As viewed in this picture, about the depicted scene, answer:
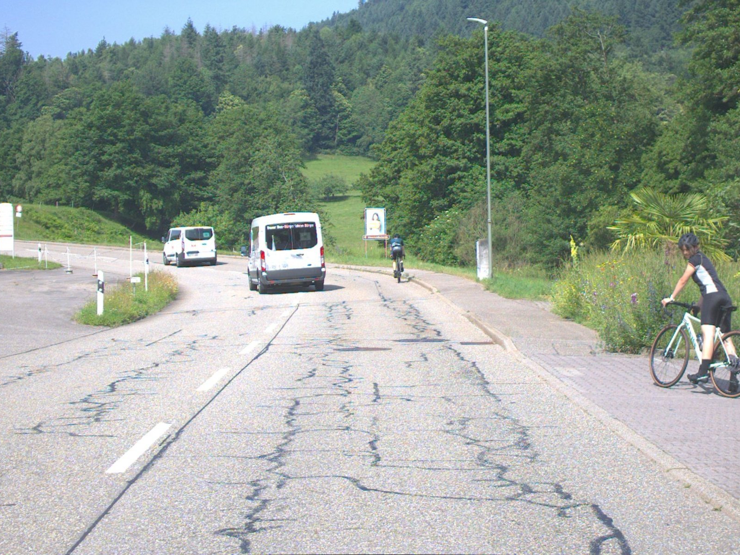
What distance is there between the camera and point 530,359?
64.4ft

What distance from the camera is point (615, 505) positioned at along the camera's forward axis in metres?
9.24

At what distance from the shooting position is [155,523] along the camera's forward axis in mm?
8585

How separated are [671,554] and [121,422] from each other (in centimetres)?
666

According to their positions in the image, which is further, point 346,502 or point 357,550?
point 346,502

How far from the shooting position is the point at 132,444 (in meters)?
11.9

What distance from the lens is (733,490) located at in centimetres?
965

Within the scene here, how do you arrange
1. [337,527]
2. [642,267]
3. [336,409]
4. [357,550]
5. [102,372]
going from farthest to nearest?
[642,267], [102,372], [336,409], [337,527], [357,550]

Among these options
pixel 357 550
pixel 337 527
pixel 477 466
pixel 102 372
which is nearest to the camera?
pixel 357 550

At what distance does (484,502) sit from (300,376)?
8112 mm

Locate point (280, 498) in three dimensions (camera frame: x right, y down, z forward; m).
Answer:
(-0.53, 1.30, 9.38)

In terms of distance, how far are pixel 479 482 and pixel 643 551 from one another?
7.99ft

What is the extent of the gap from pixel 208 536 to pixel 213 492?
4.55ft

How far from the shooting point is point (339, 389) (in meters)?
16.0

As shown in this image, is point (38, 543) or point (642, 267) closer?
point (38, 543)

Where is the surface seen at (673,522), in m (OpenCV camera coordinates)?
(1.67, 1.34, 8.71)

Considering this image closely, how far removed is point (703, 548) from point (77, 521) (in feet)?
11.0

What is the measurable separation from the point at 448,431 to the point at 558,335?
10446mm

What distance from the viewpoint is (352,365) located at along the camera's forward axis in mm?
18853

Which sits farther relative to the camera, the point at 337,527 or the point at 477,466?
the point at 477,466

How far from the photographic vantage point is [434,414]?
545 inches

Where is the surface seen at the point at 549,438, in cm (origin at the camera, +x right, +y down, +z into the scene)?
(140, 124, 1233)

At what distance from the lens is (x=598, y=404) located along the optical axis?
47.4ft
